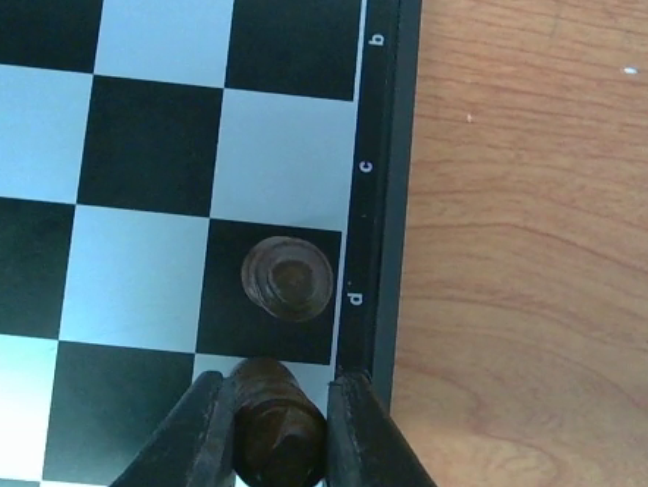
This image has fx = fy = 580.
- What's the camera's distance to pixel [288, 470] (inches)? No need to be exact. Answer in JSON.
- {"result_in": 3}
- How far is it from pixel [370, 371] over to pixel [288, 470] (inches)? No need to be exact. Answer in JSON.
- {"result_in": 2}
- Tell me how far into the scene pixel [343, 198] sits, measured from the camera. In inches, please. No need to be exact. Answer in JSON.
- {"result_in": 5}
